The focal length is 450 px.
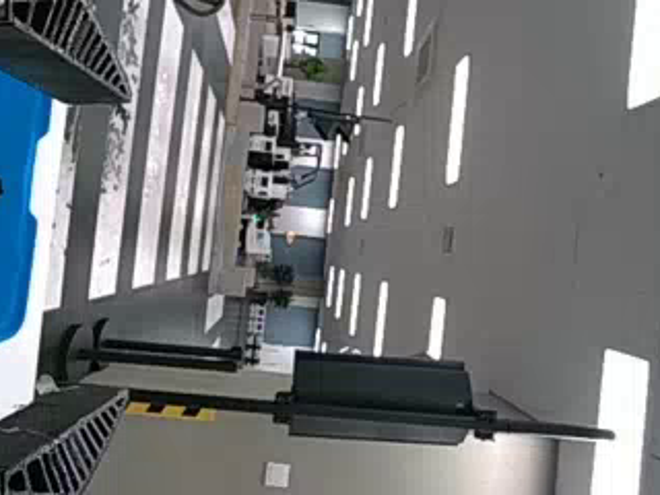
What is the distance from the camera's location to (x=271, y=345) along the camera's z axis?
9.858 m

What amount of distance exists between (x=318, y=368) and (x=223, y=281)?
5.355m

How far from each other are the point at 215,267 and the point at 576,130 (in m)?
5.164

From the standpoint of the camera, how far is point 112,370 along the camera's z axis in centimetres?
241.6

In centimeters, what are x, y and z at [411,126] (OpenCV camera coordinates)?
(107.0, -161.0, 601.0)

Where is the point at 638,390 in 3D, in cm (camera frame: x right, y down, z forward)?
(133.2, 62.3, 201.8)

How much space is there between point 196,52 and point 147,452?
3734 millimetres

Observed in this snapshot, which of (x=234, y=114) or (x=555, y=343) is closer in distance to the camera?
(x=555, y=343)

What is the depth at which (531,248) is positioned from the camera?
9.764ft

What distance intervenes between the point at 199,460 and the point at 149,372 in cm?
56.1

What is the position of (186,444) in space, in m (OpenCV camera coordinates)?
(-0.740, 1.015, 2.246)

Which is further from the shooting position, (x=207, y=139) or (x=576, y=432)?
(x=207, y=139)

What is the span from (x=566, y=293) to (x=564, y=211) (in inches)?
19.08

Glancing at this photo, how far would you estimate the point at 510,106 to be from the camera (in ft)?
11.272

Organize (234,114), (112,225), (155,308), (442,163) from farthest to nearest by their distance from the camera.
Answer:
(234,114) → (442,163) → (155,308) → (112,225)

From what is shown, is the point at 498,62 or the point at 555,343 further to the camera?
the point at 498,62

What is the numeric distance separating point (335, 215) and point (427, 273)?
18.229 feet

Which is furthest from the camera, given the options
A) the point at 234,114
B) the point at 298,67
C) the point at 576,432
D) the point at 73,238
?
the point at 298,67

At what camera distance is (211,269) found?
632.1 cm

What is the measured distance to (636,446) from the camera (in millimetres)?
2002

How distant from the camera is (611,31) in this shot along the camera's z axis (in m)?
2.434

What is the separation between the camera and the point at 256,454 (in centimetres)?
228.2

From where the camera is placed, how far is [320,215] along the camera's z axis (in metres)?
10.127
